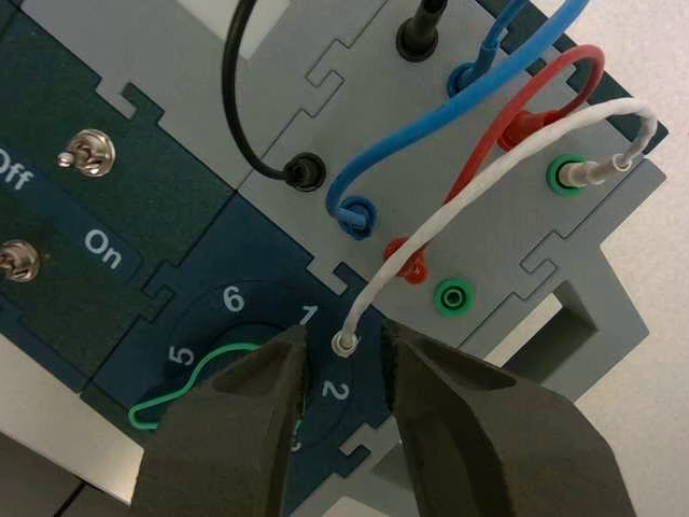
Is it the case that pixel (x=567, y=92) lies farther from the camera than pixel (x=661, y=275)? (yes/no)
No.
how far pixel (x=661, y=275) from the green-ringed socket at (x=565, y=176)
Around 143 millimetres.
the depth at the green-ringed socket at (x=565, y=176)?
Around 156 millimetres.
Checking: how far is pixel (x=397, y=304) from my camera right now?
Around 170 millimetres.
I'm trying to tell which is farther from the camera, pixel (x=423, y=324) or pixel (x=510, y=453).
Pixel (x=423, y=324).
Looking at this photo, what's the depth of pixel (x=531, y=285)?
Around 169 millimetres.
